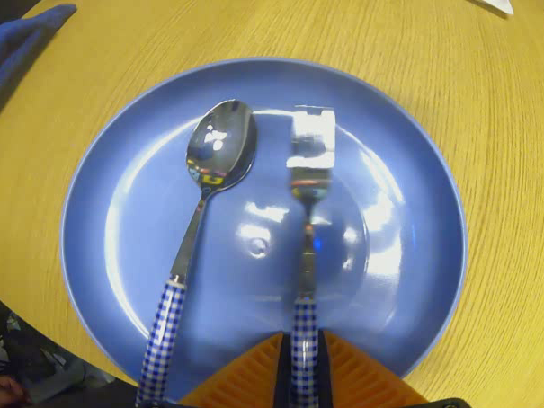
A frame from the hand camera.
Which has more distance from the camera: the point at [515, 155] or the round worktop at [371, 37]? The round worktop at [371, 37].
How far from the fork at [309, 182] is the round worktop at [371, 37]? 14.9 cm.
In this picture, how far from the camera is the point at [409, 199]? 14.7 cm.
